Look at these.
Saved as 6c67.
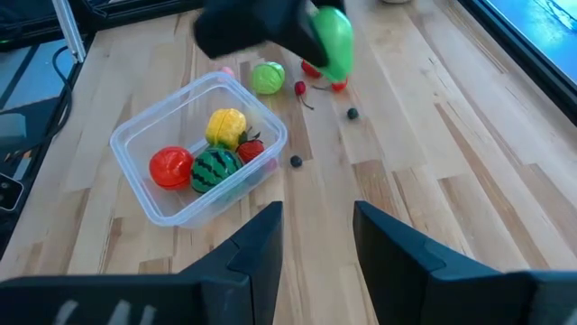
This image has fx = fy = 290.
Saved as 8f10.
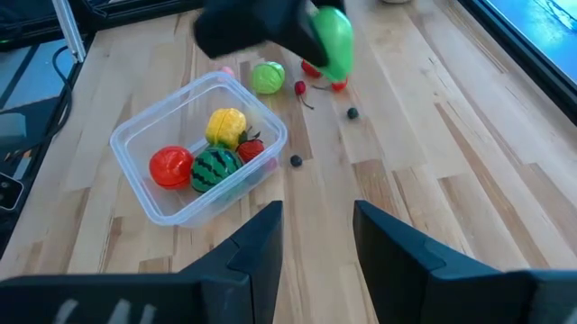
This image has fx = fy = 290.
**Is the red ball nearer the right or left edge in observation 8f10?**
left

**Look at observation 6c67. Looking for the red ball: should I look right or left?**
left

